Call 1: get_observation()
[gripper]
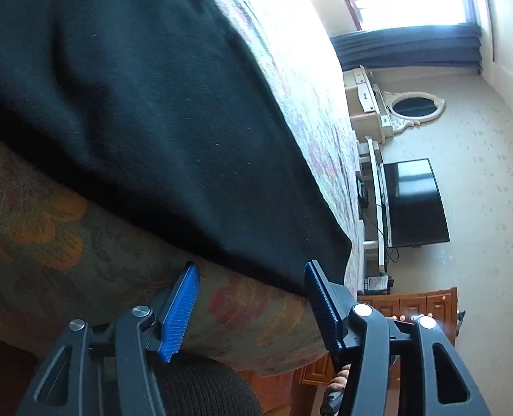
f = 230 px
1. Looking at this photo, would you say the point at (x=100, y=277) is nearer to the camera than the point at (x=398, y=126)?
yes
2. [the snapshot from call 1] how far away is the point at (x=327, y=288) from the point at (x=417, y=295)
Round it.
152 centimeters
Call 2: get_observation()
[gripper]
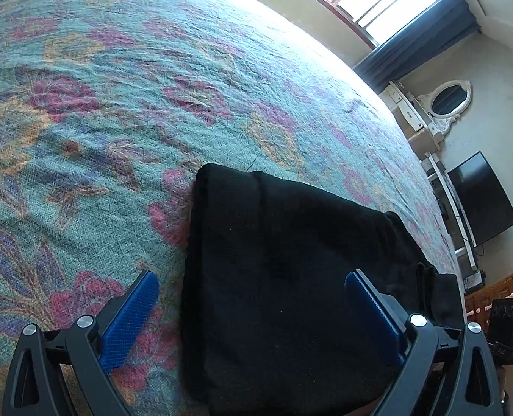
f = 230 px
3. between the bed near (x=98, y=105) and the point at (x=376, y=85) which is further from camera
the point at (x=376, y=85)
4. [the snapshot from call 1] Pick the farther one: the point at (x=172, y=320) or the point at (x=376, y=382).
the point at (x=172, y=320)
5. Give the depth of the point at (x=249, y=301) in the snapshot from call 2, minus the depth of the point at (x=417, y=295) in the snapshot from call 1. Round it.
-101 centimeters
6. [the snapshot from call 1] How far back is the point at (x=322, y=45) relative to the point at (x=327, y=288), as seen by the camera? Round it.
70 centimeters
